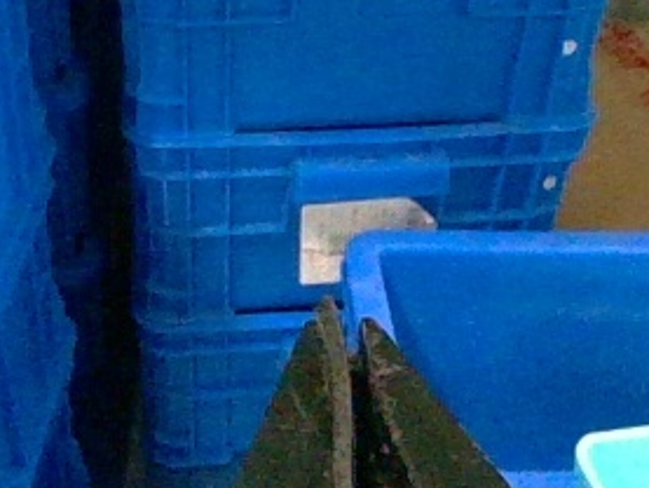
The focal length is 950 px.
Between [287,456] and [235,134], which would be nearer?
[287,456]

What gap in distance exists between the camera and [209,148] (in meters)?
0.594

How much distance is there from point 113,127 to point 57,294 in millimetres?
144

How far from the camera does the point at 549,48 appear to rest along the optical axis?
24.06 inches

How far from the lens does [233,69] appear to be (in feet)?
1.883

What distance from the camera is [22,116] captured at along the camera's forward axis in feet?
1.685

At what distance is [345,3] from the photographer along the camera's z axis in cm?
56.0

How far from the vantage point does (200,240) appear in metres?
0.643

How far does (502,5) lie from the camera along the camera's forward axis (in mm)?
584

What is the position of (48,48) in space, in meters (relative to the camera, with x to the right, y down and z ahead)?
(-0.176, -0.125, 0.588)

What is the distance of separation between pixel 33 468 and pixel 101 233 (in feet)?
0.713

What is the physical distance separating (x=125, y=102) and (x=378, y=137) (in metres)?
0.164

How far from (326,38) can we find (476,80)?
0.349 feet

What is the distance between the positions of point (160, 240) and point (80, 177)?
3.12 inches

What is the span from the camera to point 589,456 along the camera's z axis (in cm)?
47.0

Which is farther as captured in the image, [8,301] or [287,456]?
[8,301]

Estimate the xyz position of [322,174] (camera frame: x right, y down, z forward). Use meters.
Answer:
(-0.002, -0.046, 0.614)

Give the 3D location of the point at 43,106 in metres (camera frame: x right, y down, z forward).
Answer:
(-0.170, -0.083, 0.561)

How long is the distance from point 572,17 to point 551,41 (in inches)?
0.76

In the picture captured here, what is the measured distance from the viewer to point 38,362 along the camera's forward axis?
59.4 cm
